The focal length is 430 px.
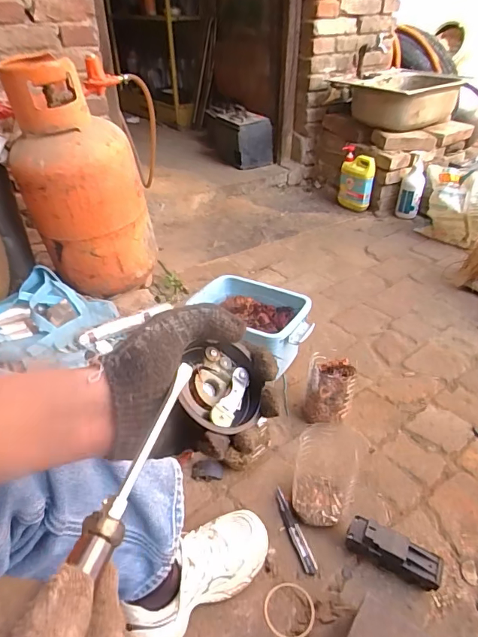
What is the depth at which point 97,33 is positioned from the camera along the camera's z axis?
1.303 m

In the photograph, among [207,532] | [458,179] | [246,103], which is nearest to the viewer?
[207,532]

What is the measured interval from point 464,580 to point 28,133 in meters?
1.253

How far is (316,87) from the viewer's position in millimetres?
1767

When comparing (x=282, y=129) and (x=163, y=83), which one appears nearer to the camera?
(x=282, y=129)

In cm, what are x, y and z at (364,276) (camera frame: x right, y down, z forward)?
(40.5, -13.7, 138.2)

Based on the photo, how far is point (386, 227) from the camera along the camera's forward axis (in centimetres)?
163.4

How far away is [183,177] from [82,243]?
85.9 cm

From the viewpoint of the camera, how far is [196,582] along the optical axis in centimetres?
56.8

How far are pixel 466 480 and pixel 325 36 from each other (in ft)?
5.490

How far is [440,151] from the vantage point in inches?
66.76

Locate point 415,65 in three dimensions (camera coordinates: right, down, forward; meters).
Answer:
(0.788, -1.126, 1.910)

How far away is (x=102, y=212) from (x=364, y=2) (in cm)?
138.7

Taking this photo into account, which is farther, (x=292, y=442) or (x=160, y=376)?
(x=292, y=442)

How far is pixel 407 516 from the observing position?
72.5 cm

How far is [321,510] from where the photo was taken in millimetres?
707

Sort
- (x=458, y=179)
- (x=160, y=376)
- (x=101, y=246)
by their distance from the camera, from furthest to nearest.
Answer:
(x=458, y=179) > (x=101, y=246) > (x=160, y=376)

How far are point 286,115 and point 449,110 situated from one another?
0.650 metres

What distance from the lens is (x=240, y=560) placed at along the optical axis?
62.2cm

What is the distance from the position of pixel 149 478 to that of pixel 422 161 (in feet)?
5.176

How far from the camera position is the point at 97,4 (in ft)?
4.328

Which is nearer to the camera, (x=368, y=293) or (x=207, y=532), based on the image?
(x=207, y=532)

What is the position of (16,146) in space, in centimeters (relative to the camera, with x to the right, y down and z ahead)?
(-54.4, -42.3, 105.2)
